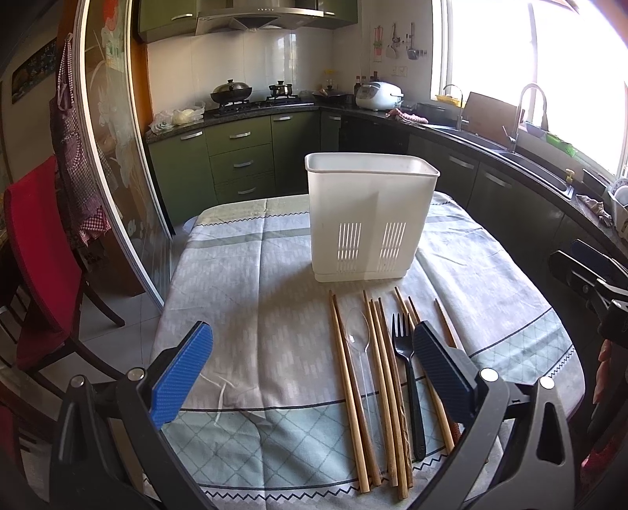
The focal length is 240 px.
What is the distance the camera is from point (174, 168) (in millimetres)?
1380

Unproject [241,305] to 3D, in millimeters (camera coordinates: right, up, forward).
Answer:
(-90, -62, 298)

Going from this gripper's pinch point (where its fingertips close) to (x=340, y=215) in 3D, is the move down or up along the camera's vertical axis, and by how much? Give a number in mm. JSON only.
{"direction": "up", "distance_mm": 80}

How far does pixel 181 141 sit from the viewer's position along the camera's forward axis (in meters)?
1.30

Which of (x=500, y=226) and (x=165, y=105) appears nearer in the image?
(x=500, y=226)

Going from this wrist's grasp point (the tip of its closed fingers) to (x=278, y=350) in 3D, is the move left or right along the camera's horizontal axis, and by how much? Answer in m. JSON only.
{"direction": "left", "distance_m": 0.036}

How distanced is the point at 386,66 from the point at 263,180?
141.2 centimetres

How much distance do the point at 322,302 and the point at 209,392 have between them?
0.570 feet

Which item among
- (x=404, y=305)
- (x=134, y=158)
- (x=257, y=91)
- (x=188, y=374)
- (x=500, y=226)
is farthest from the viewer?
(x=257, y=91)

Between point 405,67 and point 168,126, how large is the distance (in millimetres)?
1813

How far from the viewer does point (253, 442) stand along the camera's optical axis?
170 mm

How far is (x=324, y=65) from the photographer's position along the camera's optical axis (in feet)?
6.01

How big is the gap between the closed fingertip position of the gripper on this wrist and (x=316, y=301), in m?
0.17

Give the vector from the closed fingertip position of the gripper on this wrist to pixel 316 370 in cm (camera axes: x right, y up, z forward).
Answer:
(0.5, -8.3, 10.3)

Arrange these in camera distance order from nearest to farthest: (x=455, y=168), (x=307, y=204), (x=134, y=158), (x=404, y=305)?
(x=404, y=305) < (x=307, y=204) < (x=455, y=168) < (x=134, y=158)

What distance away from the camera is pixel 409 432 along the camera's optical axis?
0.17m

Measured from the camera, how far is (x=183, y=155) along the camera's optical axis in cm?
136.0

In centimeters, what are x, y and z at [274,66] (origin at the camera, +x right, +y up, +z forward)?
(-33.4, 172.0, 166.1)

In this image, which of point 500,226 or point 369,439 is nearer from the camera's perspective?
point 369,439

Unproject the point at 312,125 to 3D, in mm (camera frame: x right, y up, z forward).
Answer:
(5, 1009, 1662)

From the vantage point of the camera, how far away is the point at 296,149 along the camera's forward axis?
174.4 cm

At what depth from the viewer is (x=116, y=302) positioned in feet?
3.79

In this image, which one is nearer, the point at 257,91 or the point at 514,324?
the point at 514,324

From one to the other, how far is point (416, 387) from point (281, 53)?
245.6 centimetres

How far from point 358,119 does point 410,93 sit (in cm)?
61.2

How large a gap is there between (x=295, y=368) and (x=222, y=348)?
0.09 m

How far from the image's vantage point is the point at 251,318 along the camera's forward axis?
283 mm
